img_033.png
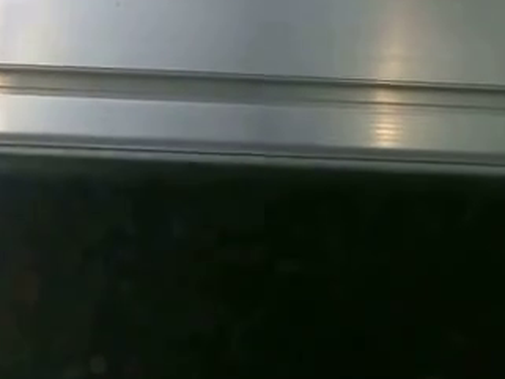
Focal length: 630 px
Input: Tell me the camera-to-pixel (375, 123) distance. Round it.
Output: 8 inches
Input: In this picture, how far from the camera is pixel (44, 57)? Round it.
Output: 7 inches
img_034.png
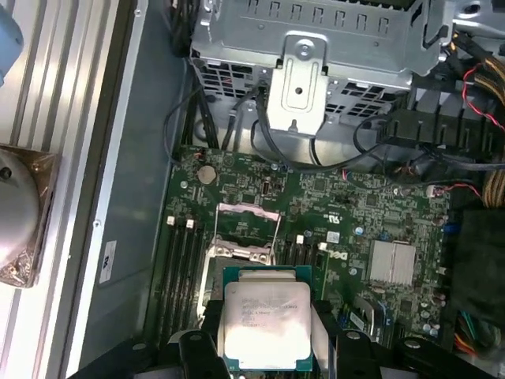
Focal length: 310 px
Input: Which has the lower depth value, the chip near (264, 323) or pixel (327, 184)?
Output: the chip near (264, 323)
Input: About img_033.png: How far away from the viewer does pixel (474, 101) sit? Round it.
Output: 8 inches
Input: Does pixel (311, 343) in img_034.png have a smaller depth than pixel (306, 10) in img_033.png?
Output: yes
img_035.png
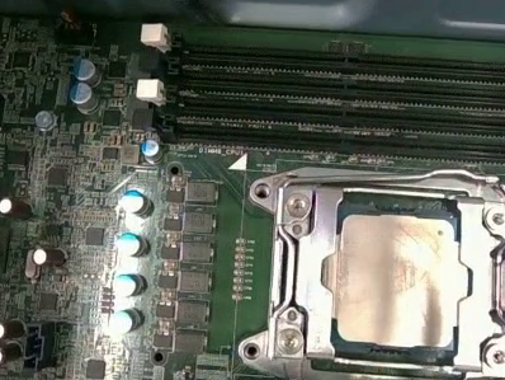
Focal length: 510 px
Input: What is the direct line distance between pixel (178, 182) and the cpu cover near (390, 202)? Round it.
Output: 3 inches
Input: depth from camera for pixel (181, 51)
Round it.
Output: 7 inches
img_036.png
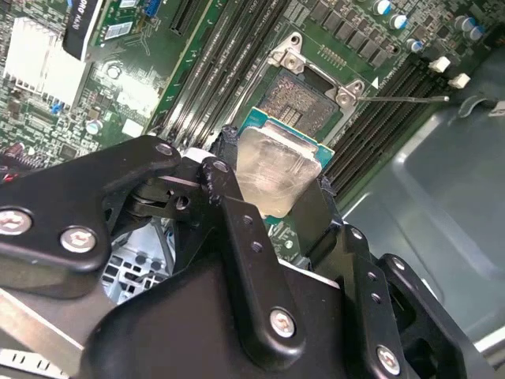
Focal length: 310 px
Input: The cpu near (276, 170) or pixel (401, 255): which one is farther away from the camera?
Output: pixel (401, 255)
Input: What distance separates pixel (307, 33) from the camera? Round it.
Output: 8 inches
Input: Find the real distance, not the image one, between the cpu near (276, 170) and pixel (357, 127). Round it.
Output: 5 inches
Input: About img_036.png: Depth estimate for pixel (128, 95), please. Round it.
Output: 9 inches
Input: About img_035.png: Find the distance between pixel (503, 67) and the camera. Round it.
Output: 7 inches
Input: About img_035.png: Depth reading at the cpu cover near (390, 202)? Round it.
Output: 7 inches
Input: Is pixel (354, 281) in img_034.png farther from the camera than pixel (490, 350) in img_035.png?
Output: yes
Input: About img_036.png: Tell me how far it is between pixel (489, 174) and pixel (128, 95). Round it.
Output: 9 inches
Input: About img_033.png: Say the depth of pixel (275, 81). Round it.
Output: 8 inches
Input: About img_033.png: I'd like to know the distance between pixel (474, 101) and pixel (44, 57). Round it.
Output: 5 inches
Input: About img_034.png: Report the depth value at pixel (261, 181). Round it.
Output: 13 inches
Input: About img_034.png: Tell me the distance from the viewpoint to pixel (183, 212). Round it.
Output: 13 inches
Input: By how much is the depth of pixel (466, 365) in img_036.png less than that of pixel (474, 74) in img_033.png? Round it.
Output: 5 inches
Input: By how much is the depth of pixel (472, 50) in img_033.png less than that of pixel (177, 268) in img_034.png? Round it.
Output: 5 inches
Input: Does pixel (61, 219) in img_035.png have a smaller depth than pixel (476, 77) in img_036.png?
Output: yes
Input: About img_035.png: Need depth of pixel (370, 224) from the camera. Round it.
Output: 7 inches
